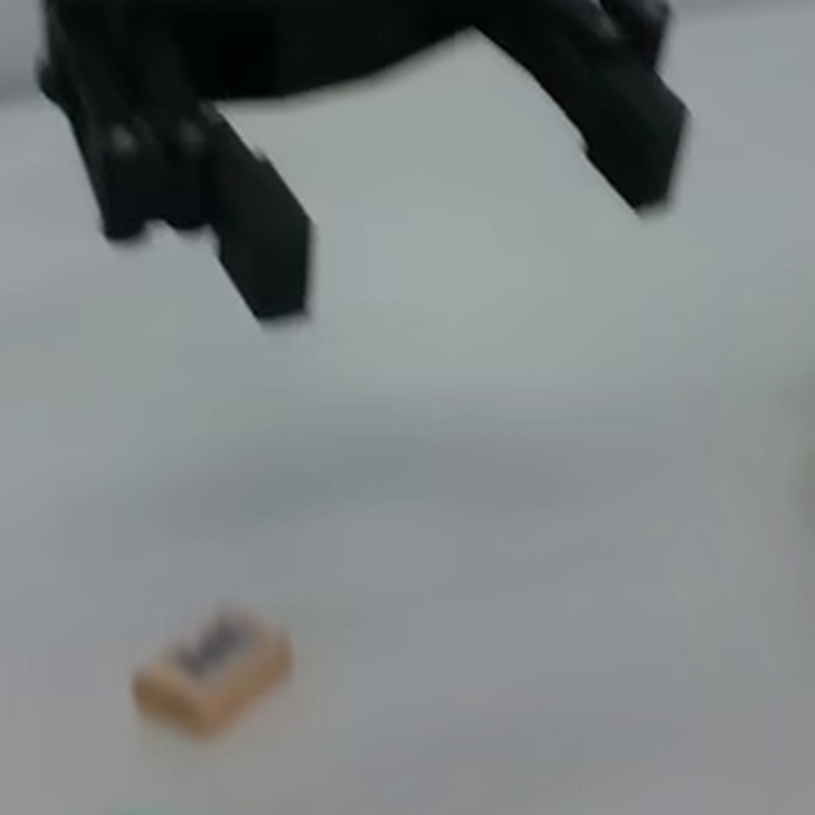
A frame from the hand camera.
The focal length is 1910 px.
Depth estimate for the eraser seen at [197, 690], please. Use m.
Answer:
Approx. 0.437 m.
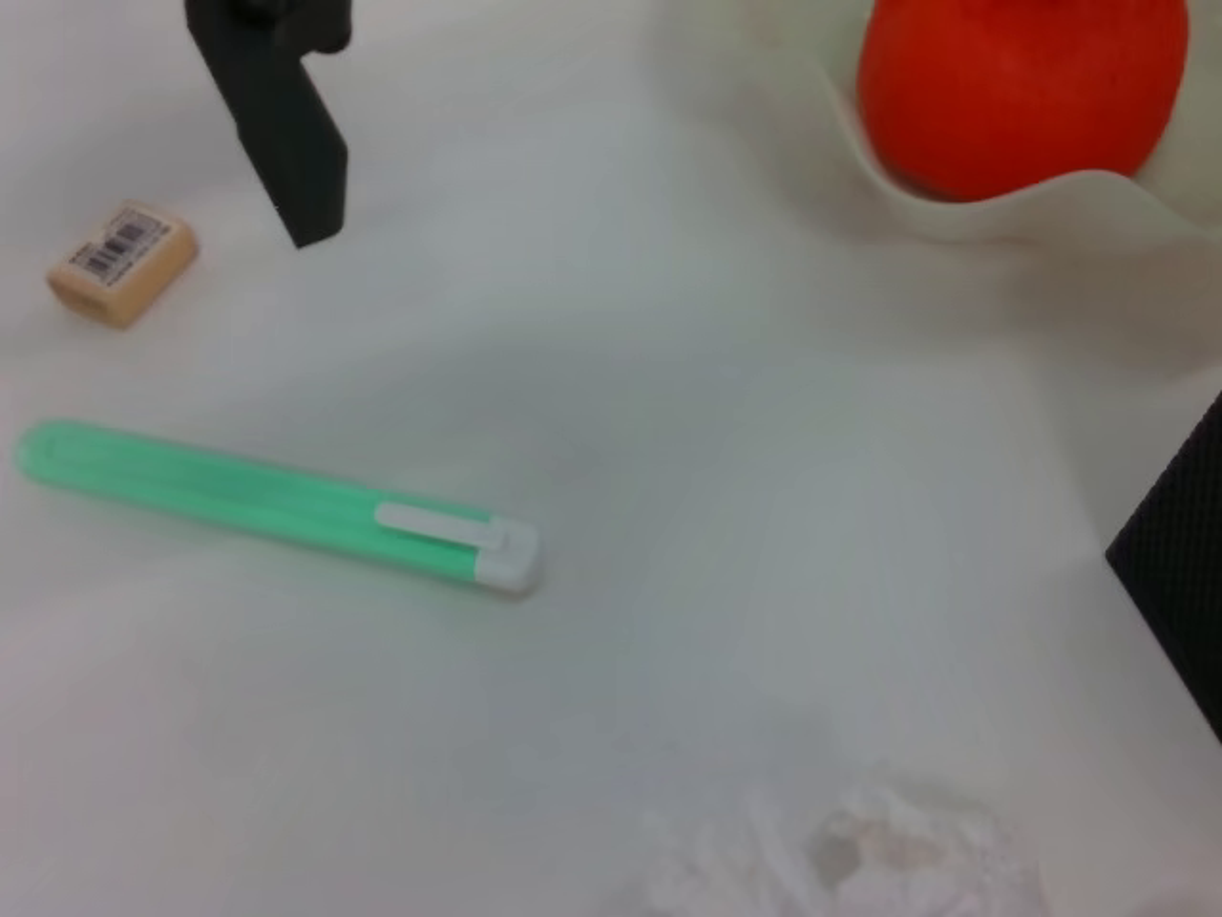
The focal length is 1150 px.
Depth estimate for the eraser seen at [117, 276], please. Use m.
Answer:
Approx. 0.298 m.
